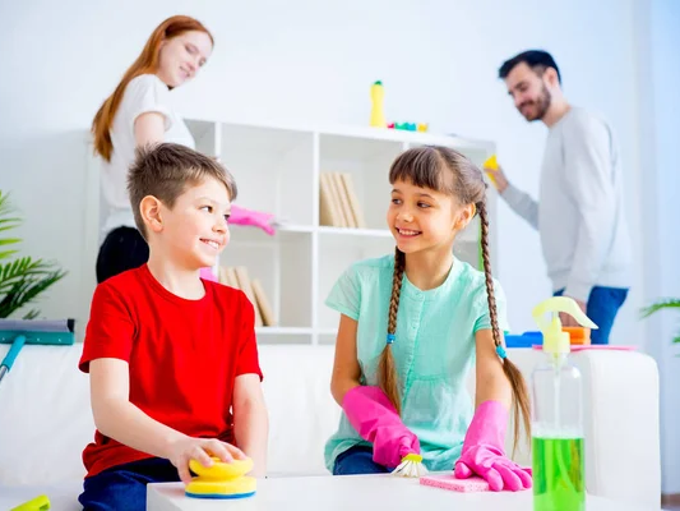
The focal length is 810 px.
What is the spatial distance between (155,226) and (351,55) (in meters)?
2.61

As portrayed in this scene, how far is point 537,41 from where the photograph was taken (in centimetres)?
424

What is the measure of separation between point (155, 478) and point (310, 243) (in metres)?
2.09

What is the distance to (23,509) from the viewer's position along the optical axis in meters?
1.00

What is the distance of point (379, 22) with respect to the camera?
12.9 ft

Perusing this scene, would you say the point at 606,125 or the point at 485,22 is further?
the point at 485,22

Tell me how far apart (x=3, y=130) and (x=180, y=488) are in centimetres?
257

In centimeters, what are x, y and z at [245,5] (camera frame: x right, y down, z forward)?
(-42, -112, 363)

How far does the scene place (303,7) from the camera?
3.75 meters

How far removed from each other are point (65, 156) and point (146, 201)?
201 cm

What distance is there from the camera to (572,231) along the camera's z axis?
3.25 metres

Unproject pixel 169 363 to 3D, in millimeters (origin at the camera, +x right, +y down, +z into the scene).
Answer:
(-279, 176, 1321)

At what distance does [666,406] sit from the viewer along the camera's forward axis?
3953 millimetres

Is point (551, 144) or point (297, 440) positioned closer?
point (297, 440)

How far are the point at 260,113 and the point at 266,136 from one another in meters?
0.31

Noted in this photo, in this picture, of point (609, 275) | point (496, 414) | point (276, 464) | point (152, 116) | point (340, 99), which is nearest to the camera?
point (496, 414)

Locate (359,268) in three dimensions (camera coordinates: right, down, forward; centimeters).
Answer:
(4, 3, 158)

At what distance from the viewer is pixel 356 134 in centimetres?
339

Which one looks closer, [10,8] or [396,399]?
[396,399]

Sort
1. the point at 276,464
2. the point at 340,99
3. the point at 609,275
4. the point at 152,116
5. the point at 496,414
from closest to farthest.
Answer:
1. the point at 496,414
2. the point at 276,464
3. the point at 152,116
4. the point at 609,275
5. the point at 340,99

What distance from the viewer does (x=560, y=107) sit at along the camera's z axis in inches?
130

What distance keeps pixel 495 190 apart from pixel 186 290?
8.43 ft

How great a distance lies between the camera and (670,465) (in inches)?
154
